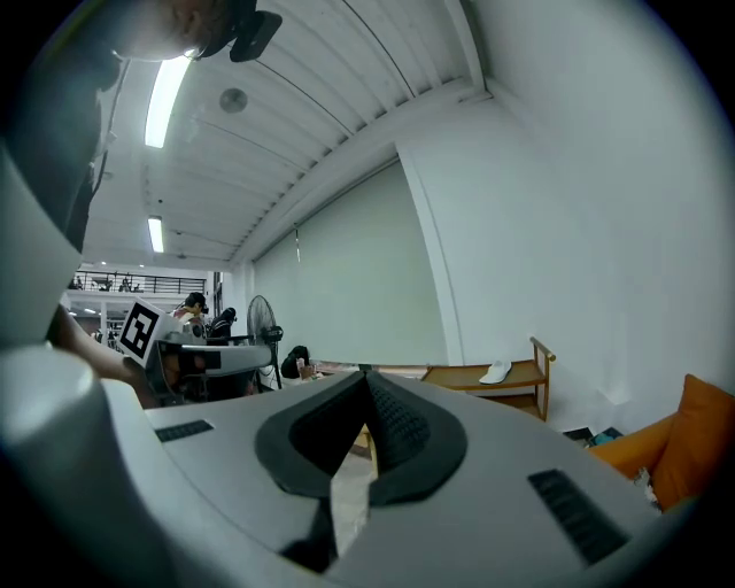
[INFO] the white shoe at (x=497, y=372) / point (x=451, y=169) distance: 137.6 cm
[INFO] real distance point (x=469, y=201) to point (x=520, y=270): 56.5 cm
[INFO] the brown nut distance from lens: no brown nut in this image
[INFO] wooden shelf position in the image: (x=461, y=374)
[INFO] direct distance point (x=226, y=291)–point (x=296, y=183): 357.1 cm
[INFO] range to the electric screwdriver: not visible
